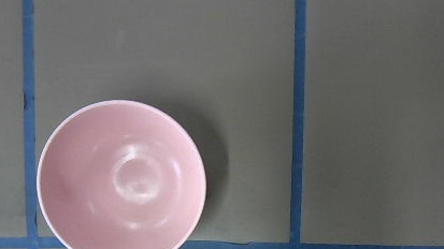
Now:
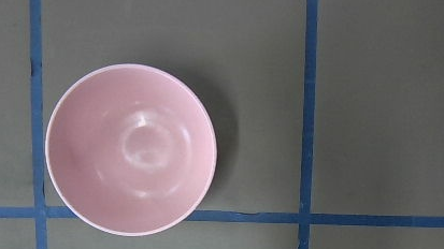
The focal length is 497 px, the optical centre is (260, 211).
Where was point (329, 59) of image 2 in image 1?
[318, 92]
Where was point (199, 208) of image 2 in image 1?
[190, 239]
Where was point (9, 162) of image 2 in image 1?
[2, 193]
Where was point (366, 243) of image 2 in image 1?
out of view
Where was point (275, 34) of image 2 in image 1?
[265, 68]
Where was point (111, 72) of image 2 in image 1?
[102, 108]
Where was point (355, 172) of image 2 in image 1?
[344, 202]
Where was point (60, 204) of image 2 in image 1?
[52, 235]
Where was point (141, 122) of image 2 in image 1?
[132, 155]
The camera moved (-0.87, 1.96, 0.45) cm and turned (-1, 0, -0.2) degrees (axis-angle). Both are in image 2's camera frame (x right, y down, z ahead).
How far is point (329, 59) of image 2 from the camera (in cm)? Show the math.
In image 1: (318, 92)
Lens distortion: small
Without the rotation = (318, 92) rotated by (1, 0, 0.2) degrees = (319, 83)
Shift in y = 83 − 59 = 24 px
Pixels from centre = 83 − 211 = -128 px
Depth = (focal length × move down − pixels from centre × move ahead) / shift = (497 × 1.96 − (-128) × 0.45) / 24 = (974.12 − (-57.6)) / 24 = 1031.72 / 24 = 43.0 cm
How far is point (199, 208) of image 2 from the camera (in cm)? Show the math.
In image 1: (190, 239)
Lens distortion: small
Without the rotation = (190, 239) rotated by (1, 0, 0.2) degrees = (190, 230)
Shift in y = 230 − 208 = 22 px
Pixels from centre = 230 − 211 = 19 px
Depth = (focal length × move down − pixels from centre × move ahead) / shift = (497 × 1.96 − 19 × 0.45) / 22 = (974.12 − 8.55) / 22 = 965.57 / 22 = 43.9 cm
